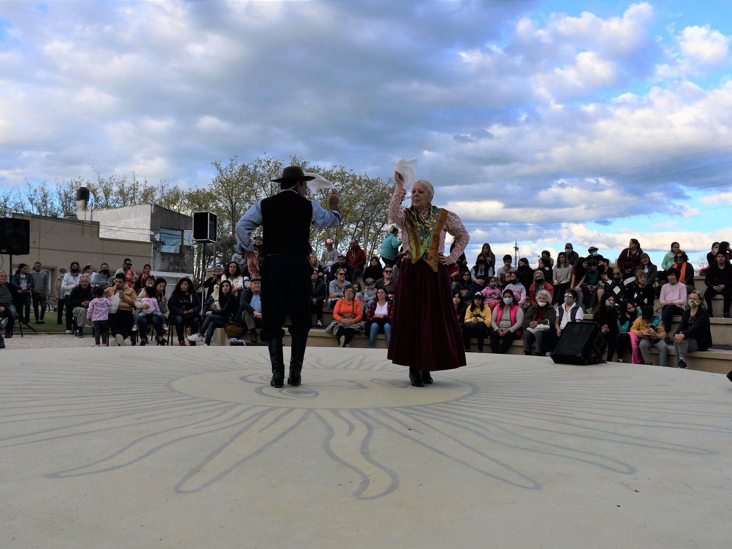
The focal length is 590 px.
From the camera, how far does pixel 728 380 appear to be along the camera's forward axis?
201 inches

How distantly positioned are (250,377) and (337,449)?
2223 millimetres

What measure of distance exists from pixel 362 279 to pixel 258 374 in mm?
7708

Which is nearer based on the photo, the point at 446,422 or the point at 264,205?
the point at 446,422

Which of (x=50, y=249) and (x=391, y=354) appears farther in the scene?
(x=50, y=249)

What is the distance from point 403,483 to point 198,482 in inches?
32.1

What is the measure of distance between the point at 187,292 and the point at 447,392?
779cm

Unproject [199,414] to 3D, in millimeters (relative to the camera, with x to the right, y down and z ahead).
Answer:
(-972, 814, 3435)

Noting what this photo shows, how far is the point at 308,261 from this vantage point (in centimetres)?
456

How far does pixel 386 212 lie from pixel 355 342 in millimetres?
22197

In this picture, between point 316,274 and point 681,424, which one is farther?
point 316,274

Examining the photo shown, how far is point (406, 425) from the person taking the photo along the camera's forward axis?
129 inches

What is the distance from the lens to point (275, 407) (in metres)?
3.65

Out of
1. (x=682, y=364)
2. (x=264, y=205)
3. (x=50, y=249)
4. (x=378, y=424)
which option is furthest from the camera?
(x=50, y=249)

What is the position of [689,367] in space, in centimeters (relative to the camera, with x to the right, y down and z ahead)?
(436, 125, 778)

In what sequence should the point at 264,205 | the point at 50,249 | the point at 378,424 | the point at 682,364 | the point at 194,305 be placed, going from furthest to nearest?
1. the point at 50,249
2. the point at 194,305
3. the point at 682,364
4. the point at 264,205
5. the point at 378,424

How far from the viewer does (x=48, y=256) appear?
106 feet

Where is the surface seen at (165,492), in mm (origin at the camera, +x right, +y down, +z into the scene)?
(-753, 822, 2221)

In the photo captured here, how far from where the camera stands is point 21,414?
3417 millimetres

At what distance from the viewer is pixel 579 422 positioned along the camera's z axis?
3422 mm

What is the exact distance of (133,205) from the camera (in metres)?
40.7

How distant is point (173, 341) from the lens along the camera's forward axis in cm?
1238

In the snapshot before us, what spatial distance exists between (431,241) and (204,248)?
10665 millimetres
